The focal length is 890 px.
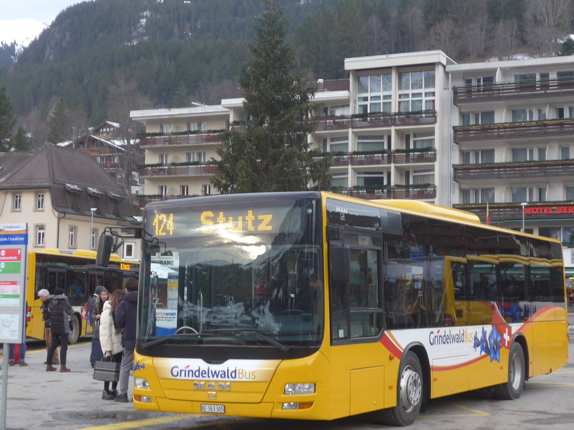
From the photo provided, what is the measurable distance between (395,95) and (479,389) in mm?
60402

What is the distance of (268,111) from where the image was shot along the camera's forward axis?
158 ft

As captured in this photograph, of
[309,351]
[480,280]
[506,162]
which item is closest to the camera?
[309,351]

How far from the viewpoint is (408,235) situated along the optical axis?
1192 cm

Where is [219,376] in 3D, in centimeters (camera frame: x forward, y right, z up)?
(1003, -76, -183)

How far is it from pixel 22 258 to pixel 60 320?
8.25 meters

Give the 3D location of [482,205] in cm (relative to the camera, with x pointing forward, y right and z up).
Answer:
(6695, 1474, 70)

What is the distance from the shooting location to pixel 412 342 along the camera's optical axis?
11587 mm

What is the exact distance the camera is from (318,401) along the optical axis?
9775 millimetres

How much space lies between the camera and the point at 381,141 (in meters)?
72.5

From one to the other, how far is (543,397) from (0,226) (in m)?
9.63

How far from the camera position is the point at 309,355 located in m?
9.79

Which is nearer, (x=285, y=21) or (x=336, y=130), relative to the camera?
(x=285, y=21)

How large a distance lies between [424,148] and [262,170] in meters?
26.5

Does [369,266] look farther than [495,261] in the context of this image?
No

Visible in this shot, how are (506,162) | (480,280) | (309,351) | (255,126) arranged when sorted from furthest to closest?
(506,162)
(255,126)
(480,280)
(309,351)

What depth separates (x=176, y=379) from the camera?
406 inches

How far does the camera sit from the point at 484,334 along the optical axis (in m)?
13.8

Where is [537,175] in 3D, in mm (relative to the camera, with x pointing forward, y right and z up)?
(65278, 18436, 2892)

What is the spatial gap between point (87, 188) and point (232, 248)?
7133 centimetres

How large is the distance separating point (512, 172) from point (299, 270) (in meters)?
58.4

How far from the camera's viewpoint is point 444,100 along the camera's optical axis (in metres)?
71.8
